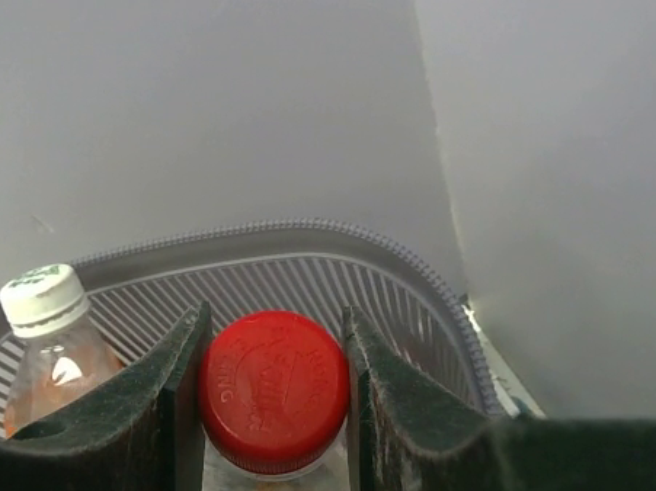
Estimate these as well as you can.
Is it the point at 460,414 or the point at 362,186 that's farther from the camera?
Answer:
point at 362,186
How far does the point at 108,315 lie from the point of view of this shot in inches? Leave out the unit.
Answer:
10.0
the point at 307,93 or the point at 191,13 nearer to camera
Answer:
point at 191,13
